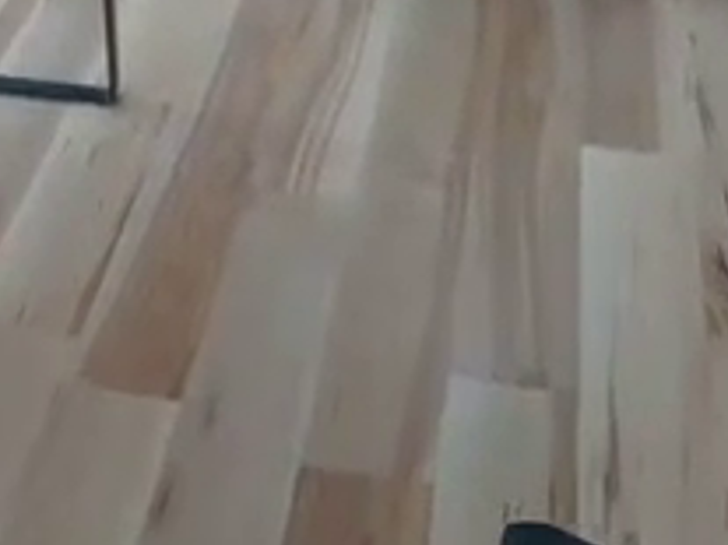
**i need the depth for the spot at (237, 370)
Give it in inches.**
It's roughly 15.8 in from the lens.

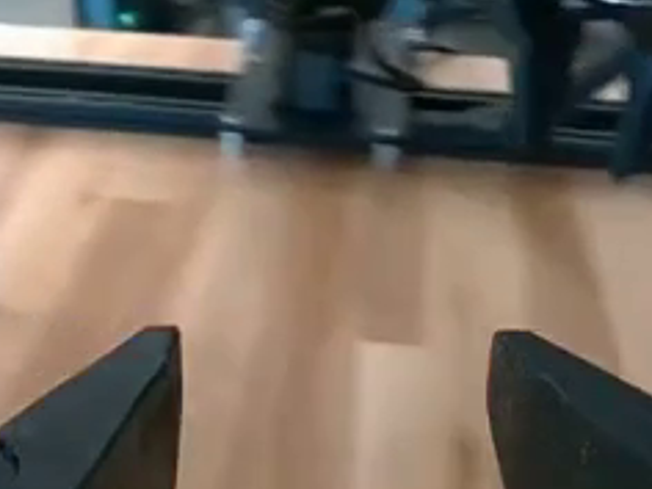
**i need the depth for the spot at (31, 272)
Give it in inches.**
It's roughly 19.7 in from the lens.

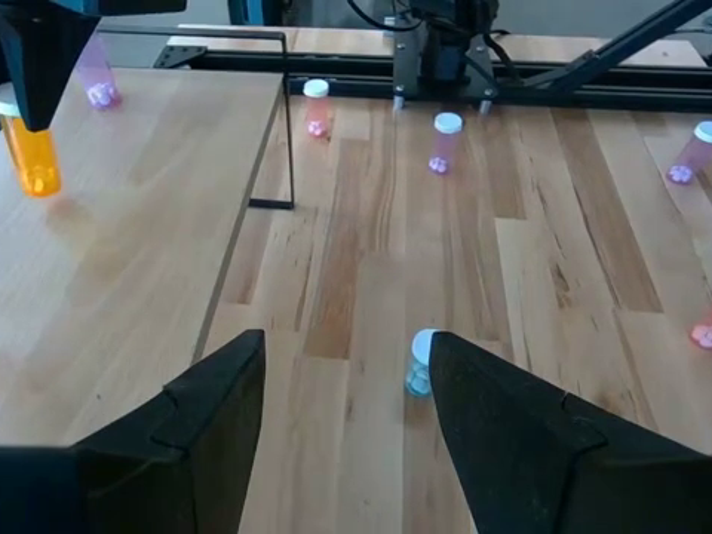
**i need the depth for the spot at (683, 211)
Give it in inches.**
It's roughly 20.2 in from the lens.

